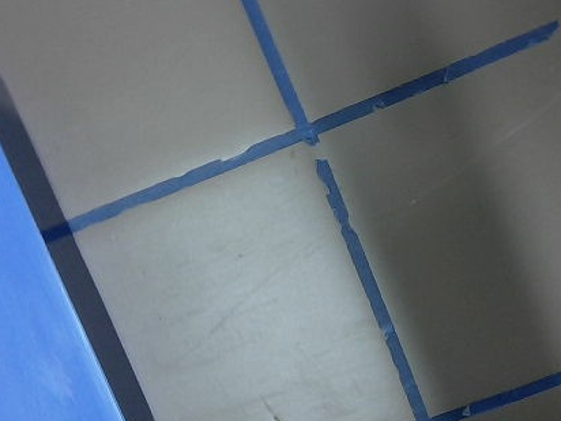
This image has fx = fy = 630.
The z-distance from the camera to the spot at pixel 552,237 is 43.5 cm.
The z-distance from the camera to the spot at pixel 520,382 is 45.6 cm.
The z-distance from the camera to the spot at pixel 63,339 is 47.5 cm.
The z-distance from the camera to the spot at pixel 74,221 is 46.0 cm.
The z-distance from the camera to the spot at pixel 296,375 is 46.9 cm.
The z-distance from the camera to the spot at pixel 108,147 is 44.8 cm.
